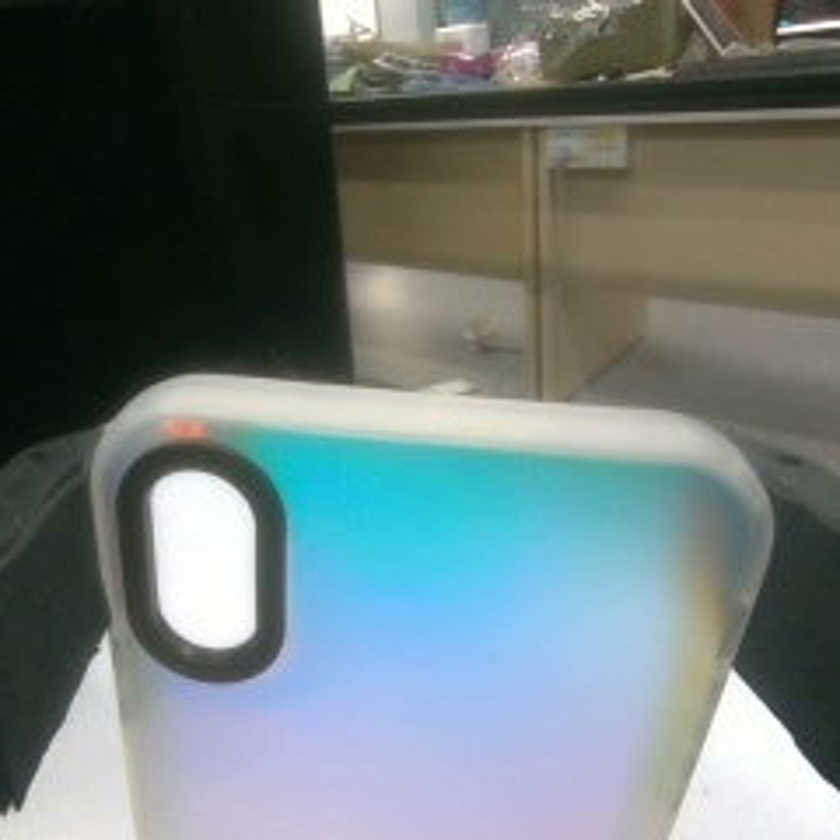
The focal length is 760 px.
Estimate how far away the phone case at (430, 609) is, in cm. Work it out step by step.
Physical size: about 6.9 cm
Endpoints: (113, 609), (747, 609)
Size in pixels = 747 - 113 = 634 px
Depth = focal length * physical size / size in pixels = 760 * 6.9 / 634 = 8.3 cm
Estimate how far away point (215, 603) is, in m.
0.08
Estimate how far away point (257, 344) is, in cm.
163.9
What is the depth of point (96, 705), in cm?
34.7
